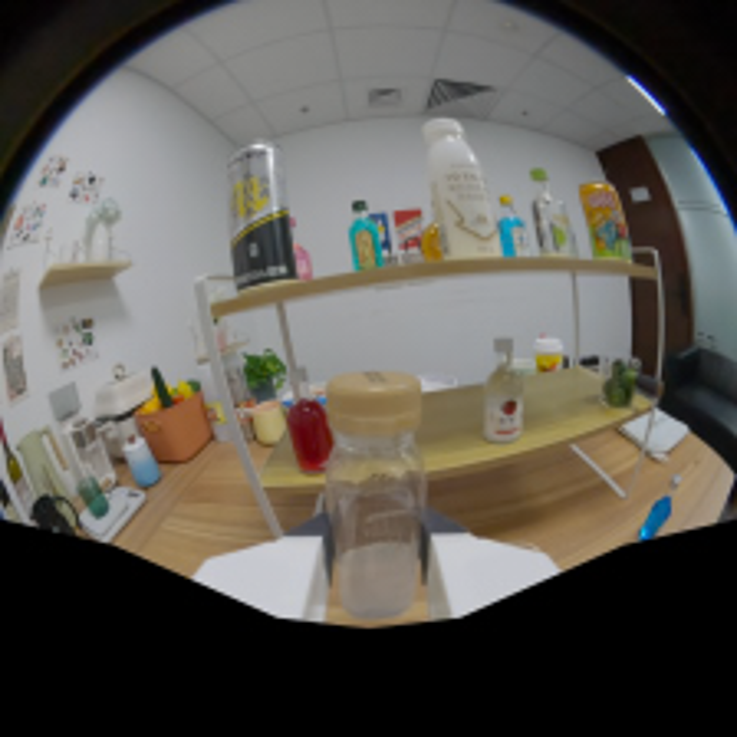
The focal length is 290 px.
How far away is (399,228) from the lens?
72.71 inches

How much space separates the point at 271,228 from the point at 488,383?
0.230m

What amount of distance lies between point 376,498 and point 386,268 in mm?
153

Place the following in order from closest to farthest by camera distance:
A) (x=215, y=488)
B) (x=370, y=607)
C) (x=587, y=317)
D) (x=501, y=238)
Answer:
(x=370, y=607), (x=501, y=238), (x=215, y=488), (x=587, y=317)

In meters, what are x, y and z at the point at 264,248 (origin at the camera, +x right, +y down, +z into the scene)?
(-0.081, -0.096, 0.200)

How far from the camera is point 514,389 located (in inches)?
9.20

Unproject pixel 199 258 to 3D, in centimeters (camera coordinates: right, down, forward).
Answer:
(-94.5, -62.7, 131.0)

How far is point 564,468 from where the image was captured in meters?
0.389

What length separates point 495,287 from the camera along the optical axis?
6.434ft

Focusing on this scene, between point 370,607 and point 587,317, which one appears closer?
point 370,607

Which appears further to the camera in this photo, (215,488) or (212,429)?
(212,429)

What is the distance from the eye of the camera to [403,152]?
170.7 cm

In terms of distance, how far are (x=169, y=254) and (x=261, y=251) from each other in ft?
4.250

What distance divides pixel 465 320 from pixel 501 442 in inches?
75.99

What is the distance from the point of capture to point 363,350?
2.101m

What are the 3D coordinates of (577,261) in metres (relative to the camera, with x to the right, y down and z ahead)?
(0.179, -0.094, 0.184)

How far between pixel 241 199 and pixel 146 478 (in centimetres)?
64.1

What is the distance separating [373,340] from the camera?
2082mm

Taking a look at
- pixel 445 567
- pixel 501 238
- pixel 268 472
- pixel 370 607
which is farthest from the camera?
pixel 501 238

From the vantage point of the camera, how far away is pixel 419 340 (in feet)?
6.816

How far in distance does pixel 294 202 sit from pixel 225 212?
524 millimetres

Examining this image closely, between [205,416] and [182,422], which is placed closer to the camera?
[182,422]

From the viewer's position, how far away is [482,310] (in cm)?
200.8
